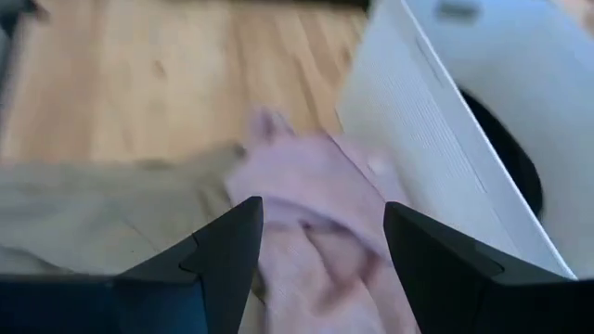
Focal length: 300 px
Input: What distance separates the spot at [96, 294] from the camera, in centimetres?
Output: 3 centimetres.
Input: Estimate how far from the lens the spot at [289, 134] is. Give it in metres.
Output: 0.29 metres.
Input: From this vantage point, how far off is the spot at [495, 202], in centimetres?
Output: 25 centimetres.
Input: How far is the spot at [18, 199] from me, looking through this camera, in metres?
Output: 0.24 metres.
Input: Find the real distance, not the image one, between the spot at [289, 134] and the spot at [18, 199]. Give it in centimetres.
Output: 23 centimetres.
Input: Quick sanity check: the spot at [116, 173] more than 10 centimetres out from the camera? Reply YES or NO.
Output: YES.
